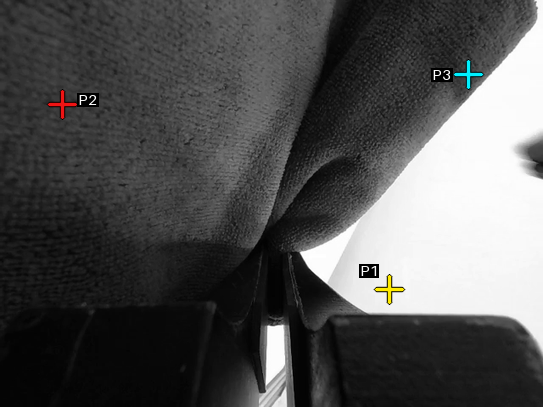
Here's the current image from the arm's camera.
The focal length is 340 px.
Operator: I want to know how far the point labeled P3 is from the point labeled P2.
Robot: About 11.6 cm
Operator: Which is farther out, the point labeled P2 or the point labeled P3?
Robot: The point labeled P3
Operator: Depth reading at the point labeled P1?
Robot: About 50.4 cm
